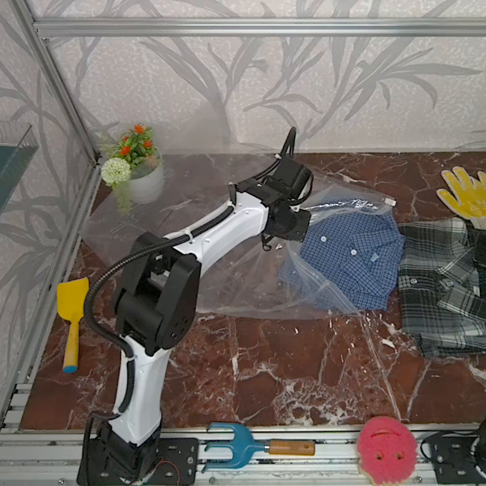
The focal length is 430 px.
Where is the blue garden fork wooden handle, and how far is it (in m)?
(245, 448), 0.745 m
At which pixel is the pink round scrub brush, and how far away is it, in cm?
(387, 448), 73.3 cm
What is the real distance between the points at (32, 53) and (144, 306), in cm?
74.8
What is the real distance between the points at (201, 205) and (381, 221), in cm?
45.3
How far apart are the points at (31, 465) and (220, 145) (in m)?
0.82
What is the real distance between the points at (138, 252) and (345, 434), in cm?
56.1
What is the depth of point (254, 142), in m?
1.23
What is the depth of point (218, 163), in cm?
120.7
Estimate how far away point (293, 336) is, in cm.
90.1
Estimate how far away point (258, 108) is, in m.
1.16
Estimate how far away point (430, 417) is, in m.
0.80
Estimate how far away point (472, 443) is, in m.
0.76
